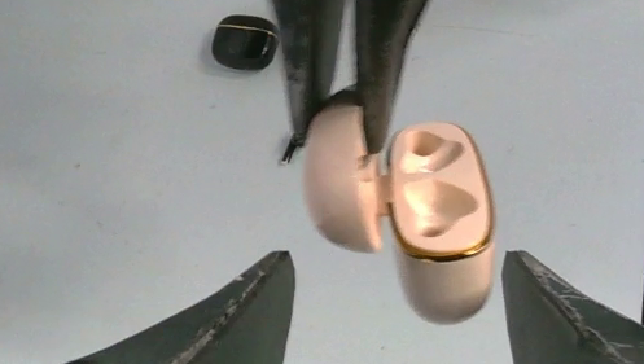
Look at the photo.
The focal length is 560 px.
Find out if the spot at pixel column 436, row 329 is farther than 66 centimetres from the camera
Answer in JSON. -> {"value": false}
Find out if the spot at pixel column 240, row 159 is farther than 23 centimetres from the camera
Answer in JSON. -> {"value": true}
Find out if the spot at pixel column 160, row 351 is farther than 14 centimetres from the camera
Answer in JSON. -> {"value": false}
